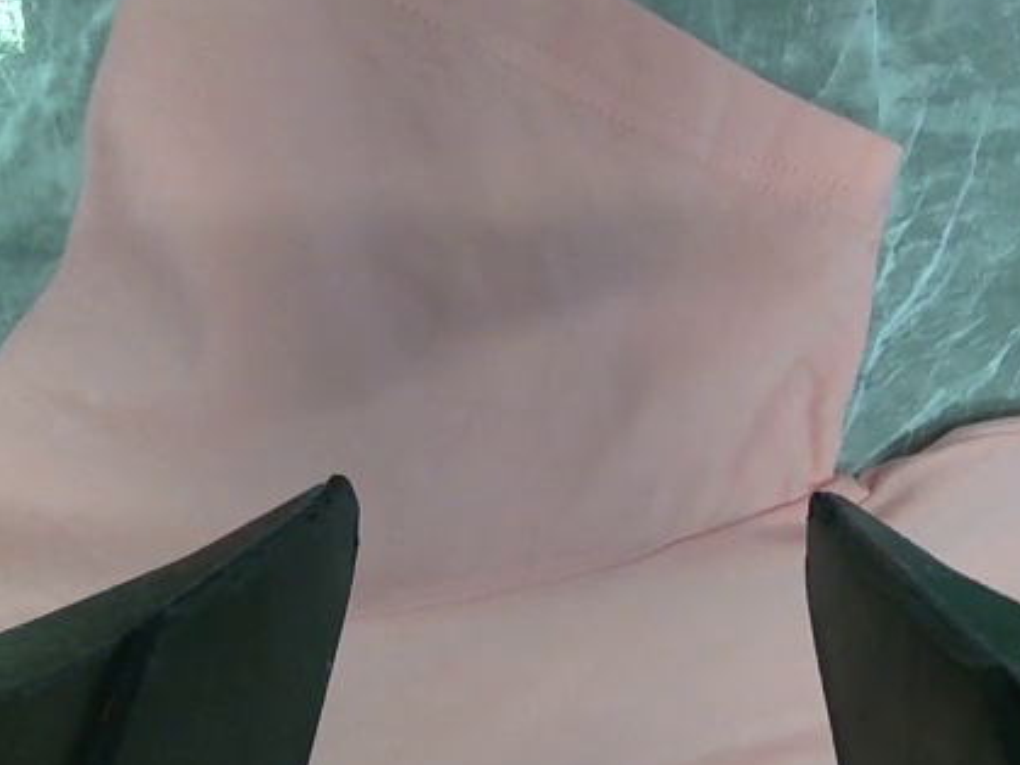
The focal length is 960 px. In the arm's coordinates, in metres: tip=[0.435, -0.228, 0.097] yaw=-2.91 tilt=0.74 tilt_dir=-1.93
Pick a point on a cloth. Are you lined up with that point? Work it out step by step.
Cloth: pixel (436, 230)
Going straight down, the gripper lands at: (431, 383)
Error right in the image ~ 0.003 m
Error up in the image ~ 0.034 m
Image right, in the arm's axes = (cos(yaw), sin(yaw)) = (cos(-2.91), sin(-2.91)) = (-0.973, -0.230)
Image up, in the arm's axes = (-sin(yaw), cos(yaw)) = (0.230, -0.973)
Move = error right * image right + error up * image up = 0.003 * (-0.973, -0.230) + 0.034 * (0.230, -0.973) = (0.005, -0.034) m
New position = tip + move = (0.435, -0.228) + (0.005, -0.034) = (0.440, -0.262) m
Distance to move = sqrt(0.005**2 + (-0.034)**2) = 0.034 m
Lined up (within 0.02 m)? 0.034 >= 0.02, so no
